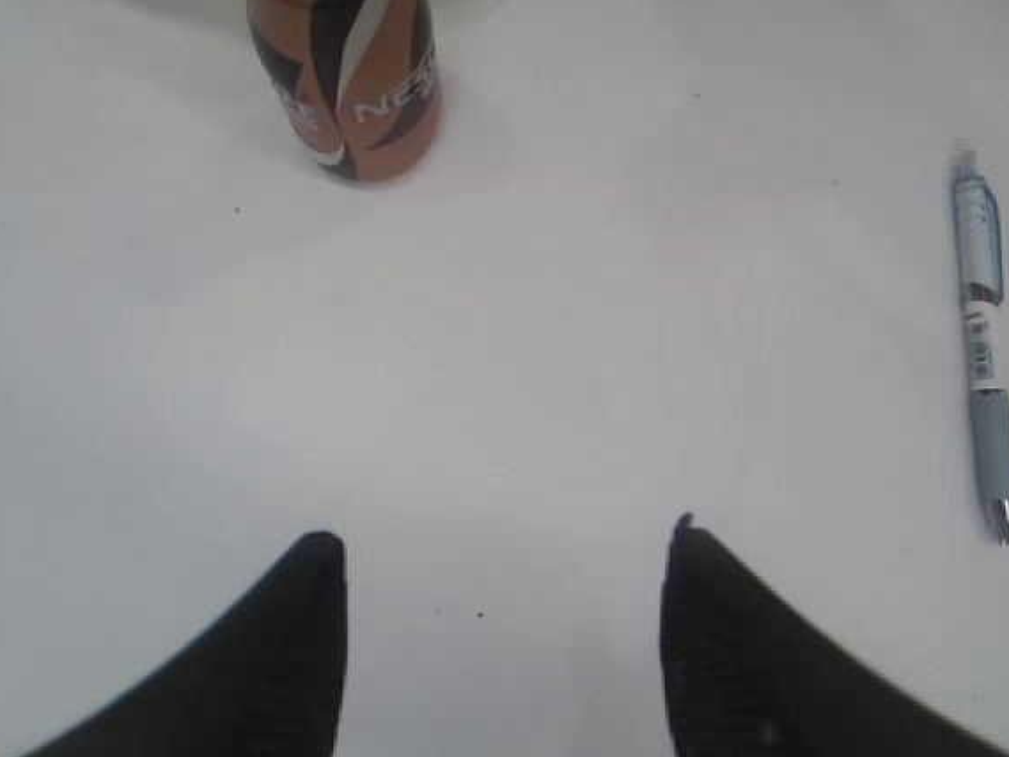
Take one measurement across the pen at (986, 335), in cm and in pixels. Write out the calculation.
Physical size ~ 15.1 cm
Opposite edges: (971, 150), (1003, 543)
Size in the image = sqrt((1003 - 971)**2 + (543 - 150)**2) = 394 px
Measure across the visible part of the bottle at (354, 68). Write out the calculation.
Physical size ~ 5.3 cm
Opposite edges: (273, 79), (434, 58)
Size in the image = sqrt((434 - 273)**2 + (79 - 58)**2) = 162 px
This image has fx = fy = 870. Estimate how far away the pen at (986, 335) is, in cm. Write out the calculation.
Depth = focal length * physical size / size in the image = 870 * 15.1 / 394 = 33.3 cm
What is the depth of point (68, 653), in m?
0.312
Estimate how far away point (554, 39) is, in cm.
35.9
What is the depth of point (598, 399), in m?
0.331
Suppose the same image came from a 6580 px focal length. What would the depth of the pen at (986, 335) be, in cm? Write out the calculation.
Depth = focal length * physical size / size in the image = 6580 * 15.1 / 394 = 252.2 cm
